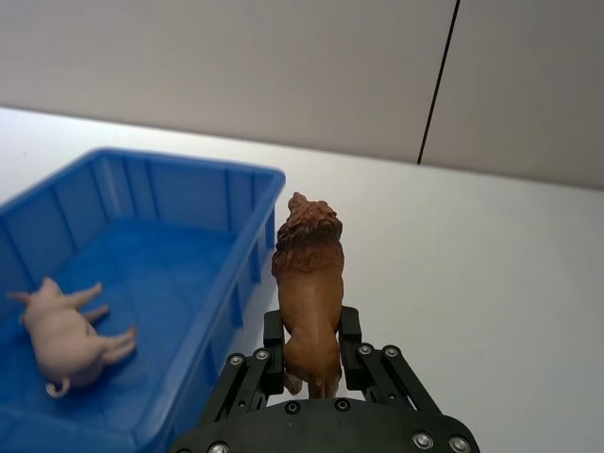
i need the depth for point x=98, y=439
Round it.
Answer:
14 centimetres
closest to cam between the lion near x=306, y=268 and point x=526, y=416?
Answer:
the lion near x=306, y=268
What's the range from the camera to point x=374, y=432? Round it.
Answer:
10 centimetres
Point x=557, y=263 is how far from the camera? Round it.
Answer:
36 centimetres
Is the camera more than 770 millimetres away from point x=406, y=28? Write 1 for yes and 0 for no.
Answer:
0
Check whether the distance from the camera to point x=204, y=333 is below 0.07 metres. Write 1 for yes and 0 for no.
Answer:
0
